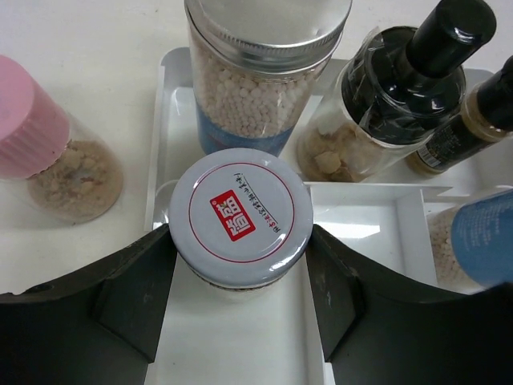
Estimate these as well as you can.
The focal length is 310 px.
(1) How far to go forward till I'm level with the pink-capped jar near x=44, y=152? Measure in millimeters.
Solution: 26
(2) Is the gripper more to the left than the pink-capped jar near x=44, y=152 is? Yes or no?
Solution: No.
(3) how much left or right till im lined up with the white divided tray near x=365, y=220
Measure in millimeters. Use signs: + is right.
Solution: 93
(4) By how much should the gripper move forward to bring its tips level with the black-capped bottle near x=401, y=100? Measure in millimeters.
Solution: 45
(5) Determine if the end effector, advanced 90mm along its pointing direction, would still be short of the blue label near x=240, y=139. Yes or no?
Solution: No.
